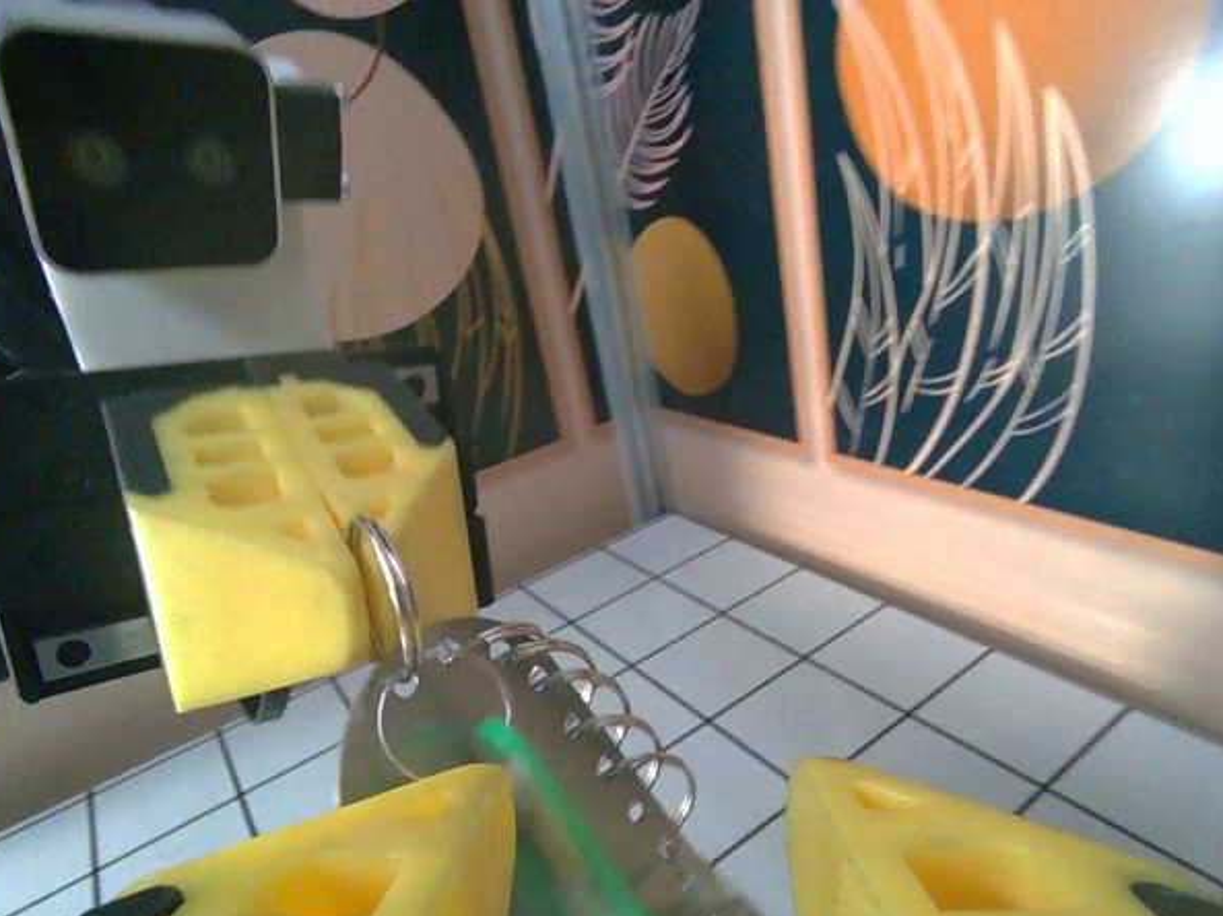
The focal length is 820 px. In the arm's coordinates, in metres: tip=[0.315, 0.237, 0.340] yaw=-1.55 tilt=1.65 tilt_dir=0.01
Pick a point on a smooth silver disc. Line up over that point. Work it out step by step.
Smooth silver disc: pixel (432, 727)
Going straight down, the gripper lands at: (671, 906)
Gap right in the picture: about -0.029 m
Gap up in the picture: about 0.018 m
Picture right, in the arm's axes = (cos(yaw), sin(yaw)) = (cos(-1.55), sin(-1.55)) = (0.021, -1.000)
Picture up, in the arm's axes = (-sin(yaw), cos(yaw)) = (1.000, 0.021)
Move = gap right * picture right + gap up * picture up = -0.029 * (0.021, -1.000) + 0.018 * (1.000, 0.021) = (0.017, 0.029) m
New position = tip + move = (0.315, 0.237) + (0.017, 0.029) = (0.332, 0.266) m
Length of the move = sqrt(0.017^2 + 0.029^2) = 0.034 m
Lined up before moving (within 0.02 m)? 0.034 >= 0.02, so no
